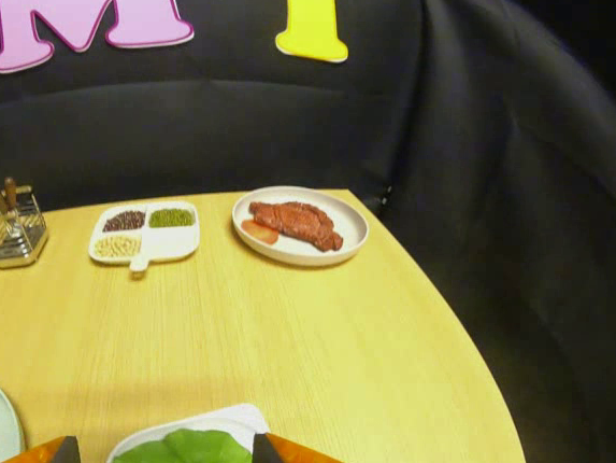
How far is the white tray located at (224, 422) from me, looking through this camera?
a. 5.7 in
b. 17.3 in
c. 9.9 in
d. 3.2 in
c
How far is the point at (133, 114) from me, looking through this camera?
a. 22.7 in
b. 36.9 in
a
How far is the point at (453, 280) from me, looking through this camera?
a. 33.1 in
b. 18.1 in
a
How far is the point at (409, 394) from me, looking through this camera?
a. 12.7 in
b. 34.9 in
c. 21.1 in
a
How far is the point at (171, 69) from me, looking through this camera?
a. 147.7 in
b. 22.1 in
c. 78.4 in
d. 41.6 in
b
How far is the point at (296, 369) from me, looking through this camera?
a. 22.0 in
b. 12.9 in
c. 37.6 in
b
